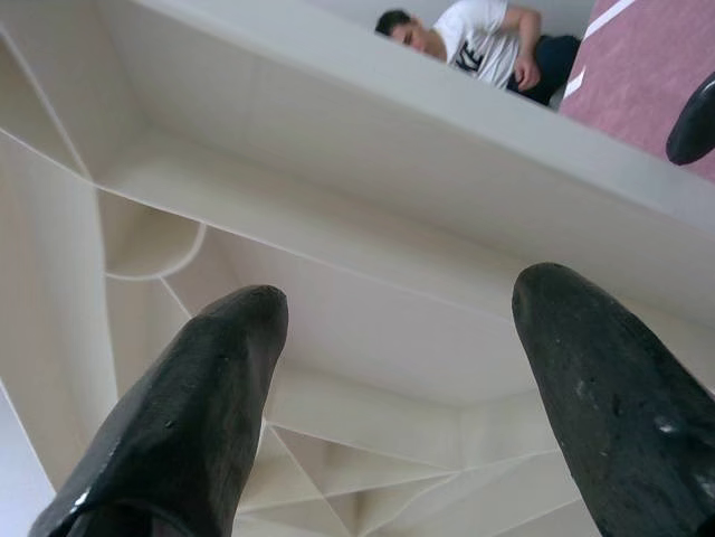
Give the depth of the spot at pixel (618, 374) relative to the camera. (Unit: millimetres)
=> 64 mm
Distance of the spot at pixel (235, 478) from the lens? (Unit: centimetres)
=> 6.8 cm
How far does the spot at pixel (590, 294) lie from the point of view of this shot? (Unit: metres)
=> 0.081 m
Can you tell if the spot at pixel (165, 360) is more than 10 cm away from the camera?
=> No
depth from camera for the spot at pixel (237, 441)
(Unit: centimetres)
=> 6.8 cm
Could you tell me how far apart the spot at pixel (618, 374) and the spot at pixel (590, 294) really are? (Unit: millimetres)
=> 21 mm
